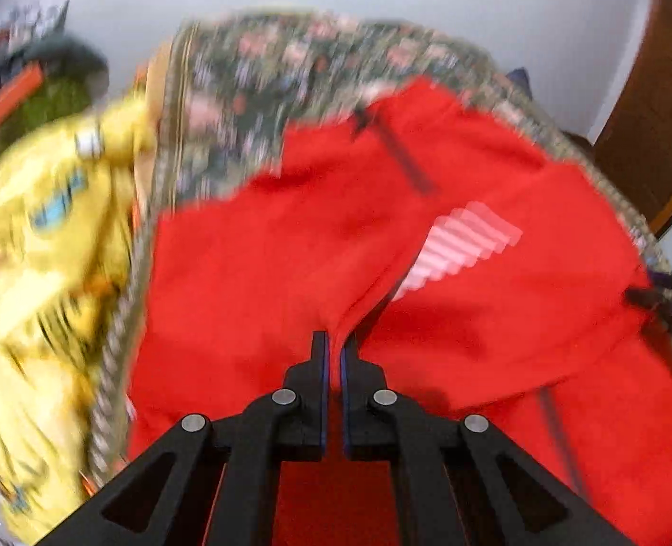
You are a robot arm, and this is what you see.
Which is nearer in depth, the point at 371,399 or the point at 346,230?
The point at 371,399.
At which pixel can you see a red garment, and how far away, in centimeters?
287,255, 23.4 centimeters
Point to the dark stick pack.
Not in frame.
